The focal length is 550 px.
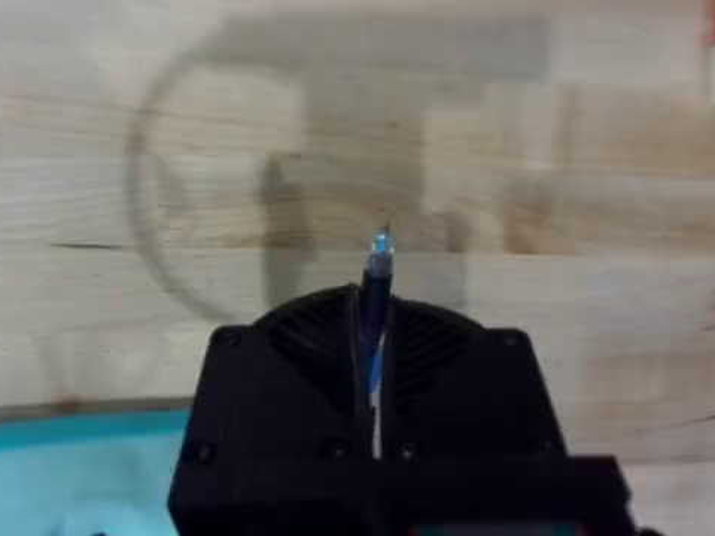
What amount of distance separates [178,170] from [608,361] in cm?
26.8

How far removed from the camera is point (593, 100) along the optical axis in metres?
0.284

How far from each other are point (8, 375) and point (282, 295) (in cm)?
14.2

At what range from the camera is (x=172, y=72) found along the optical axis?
25.1 centimetres

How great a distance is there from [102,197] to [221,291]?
0.072 meters

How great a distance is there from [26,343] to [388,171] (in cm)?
20.0

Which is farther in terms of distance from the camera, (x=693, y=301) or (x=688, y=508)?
(x=688, y=508)

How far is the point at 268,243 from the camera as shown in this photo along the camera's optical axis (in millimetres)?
279

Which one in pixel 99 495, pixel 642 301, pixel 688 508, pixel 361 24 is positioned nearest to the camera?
pixel 99 495

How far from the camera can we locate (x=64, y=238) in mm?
264

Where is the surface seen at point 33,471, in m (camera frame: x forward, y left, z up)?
(0.241, 0.141, -0.089)

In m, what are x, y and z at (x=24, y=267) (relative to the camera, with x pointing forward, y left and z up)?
(0.264, 0.160, 0.000)

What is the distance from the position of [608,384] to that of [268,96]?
0.852ft

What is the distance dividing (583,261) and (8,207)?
0.974 feet

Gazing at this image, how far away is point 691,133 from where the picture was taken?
0.978 feet

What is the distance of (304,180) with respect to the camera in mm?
273

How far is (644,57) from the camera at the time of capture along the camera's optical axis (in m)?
0.282

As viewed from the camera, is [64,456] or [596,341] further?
[596,341]

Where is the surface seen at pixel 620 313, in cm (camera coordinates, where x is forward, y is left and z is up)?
(32.1, -15.6, -2.7)

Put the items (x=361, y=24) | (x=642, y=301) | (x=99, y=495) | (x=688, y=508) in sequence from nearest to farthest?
(x=99, y=495), (x=361, y=24), (x=642, y=301), (x=688, y=508)

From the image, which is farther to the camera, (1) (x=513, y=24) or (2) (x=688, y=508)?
(2) (x=688, y=508)

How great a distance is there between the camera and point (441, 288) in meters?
0.299

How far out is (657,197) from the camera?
0.305 m
